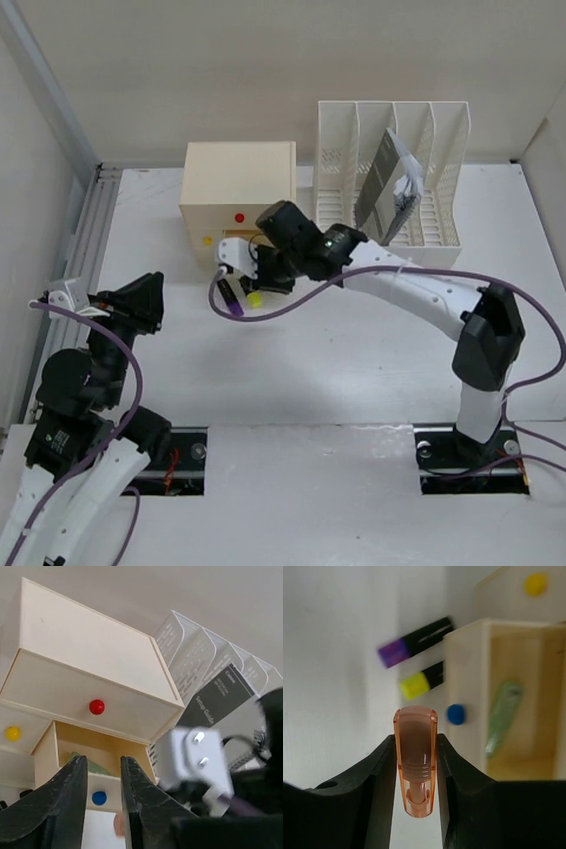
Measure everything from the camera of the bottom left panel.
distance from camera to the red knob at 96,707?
Approx. 0.401 metres.
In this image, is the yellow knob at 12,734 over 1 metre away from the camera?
No.
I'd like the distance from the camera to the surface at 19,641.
Approx. 0.336 metres.
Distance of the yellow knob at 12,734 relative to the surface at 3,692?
Approx. 0.065 metres.
